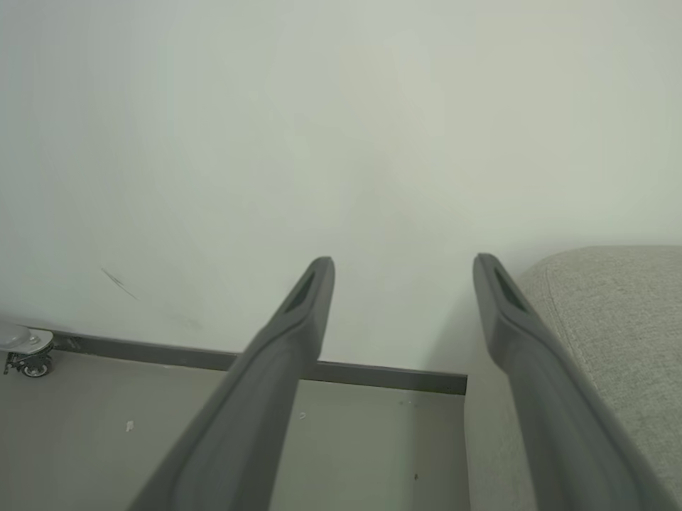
distance from camera to the small castor at <35, 365> - 62 cm
farther item, the point at <184, 20> vs the dark baseboard at <371, 372> - the dark baseboard at <371, 372>
range to the point at <194, 297> - 53 cm
camera range to the plain pale wall at <385, 128> - 33 cm
camera-to-point at <135, 169> distance - 42 cm
direct distance the plain pale wall at <385, 128>–the small castor at <35, 365> - 68 cm
farther item, the point at <559, 99> vs the point at <24, 72> - the point at <24, 72>
